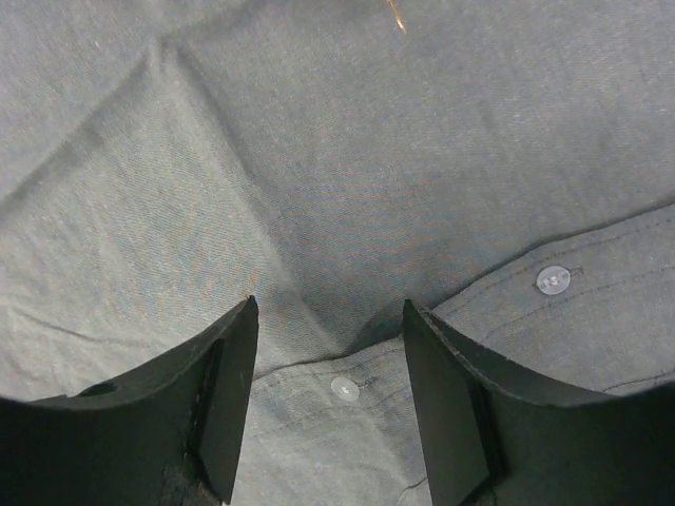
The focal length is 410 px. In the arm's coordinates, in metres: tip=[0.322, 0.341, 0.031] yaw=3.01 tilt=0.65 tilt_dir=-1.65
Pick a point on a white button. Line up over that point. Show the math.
White button: at (346, 389)
Where the gripper would land: (331, 301)
Error right in the picture ≈ 0.007 m
Error up in the picture ≈ -0.034 m
Picture right, in the arm's axes = (cos(yaw), sin(yaw)) = (cos(3.01), sin(3.01)) = (-0.991, 0.131)
Picture up, in the arm's axes = (-sin(yaw), cos(yaw)) = (-0.131, -0.991)
Move = error right * picture right + error up * picture up = 0.007 * (-0.991, 0.131) + (-0.034) * (-0.131, -0.991) = (-0.002, 0.035) m
New position = tip + move = (0.322, 0.341) + (-0.002, 0.035) = (0.320, 0.376) m
Distance to move = sqrt((-0.002)^2 + 0.035^2) = 0.035 m
Lined up before moving (within 0.02 m)? 0.035 >= 0.02, so no
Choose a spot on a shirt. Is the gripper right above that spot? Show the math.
Shirt: at (316, 158)
Where the gripper would land: (331, 301)
Error right in the picture ≈ -0.004 m
Error up in the picture ≈ 0.054 m
Picture right, in the arm's axes = (cos(yaw), sin(yaw)) = (cos(3.01), sin(3.01)) = (-0.991, 0.131)
Picture up, in the arm's axes = (-sin(yaw), cos(yaw)) = (-0.131, -0.991)
Move = error right * picture right + error up * picture up = -0.004 * (-0.991, 0.131) + 0.054 * (-0.131, -0.991) = (-0.003, -0.054) m
New position = tip + move = (0.322, 0.341) + (-0.003, -0.054) = (0.319, 0.287) m
Distance to move = sqrt((-0.003)^2 + (-0.054)^2) = 0.054 m
Lined up (within 0.02 m)? 0.054 >= 0.02, so no
